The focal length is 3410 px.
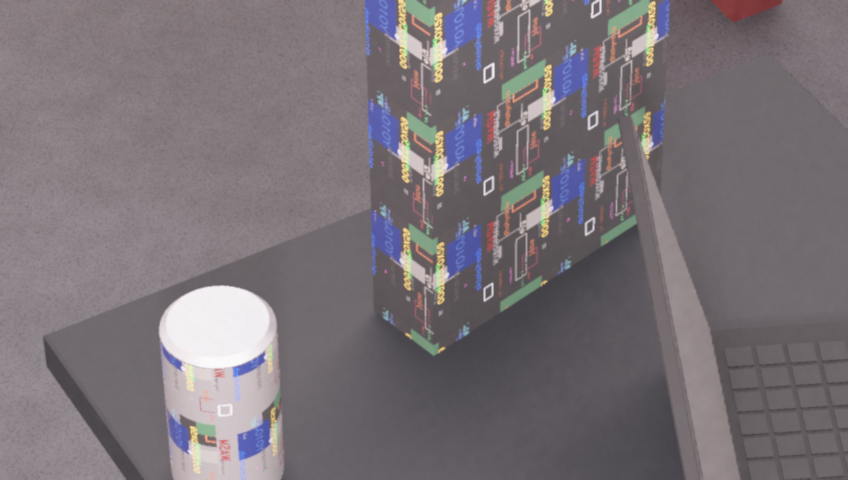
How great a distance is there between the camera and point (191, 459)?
1.956m

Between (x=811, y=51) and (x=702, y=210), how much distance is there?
62.74 inches

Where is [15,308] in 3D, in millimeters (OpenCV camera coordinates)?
(-412, 69, 3444)

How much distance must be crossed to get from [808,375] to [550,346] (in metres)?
0.158

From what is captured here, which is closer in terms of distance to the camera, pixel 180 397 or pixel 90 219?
pixel 180 397

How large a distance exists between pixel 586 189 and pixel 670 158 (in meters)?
0.125

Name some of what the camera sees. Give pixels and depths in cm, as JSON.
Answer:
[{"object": "can", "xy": [222, 386], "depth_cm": 190.9}]

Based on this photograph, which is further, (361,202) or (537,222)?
(361,202)

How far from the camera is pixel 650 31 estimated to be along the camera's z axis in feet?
6.744

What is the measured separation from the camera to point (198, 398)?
1918mm

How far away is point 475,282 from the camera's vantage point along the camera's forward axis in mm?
2062

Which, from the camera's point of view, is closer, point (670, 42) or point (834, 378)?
point (834, 378)

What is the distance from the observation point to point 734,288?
2.113m

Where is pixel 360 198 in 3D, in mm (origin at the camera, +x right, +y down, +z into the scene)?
(-66, -43, 3560)

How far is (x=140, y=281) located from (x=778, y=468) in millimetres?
1570

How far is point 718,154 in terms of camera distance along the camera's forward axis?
2.206m

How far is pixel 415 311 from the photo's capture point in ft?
6.765

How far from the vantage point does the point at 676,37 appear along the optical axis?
12.303 ft
